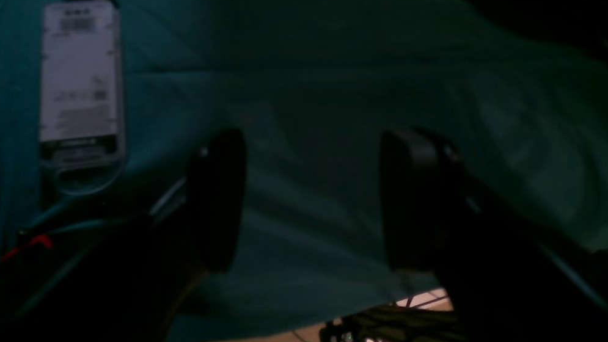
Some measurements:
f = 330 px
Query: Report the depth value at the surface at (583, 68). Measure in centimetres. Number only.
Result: 30.7
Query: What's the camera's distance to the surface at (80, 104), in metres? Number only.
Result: 0.231
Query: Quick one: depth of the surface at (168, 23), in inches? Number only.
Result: 11.0
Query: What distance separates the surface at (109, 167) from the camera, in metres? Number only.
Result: 0.224
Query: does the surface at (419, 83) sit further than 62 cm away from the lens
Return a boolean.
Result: False
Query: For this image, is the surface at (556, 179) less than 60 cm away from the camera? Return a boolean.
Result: True
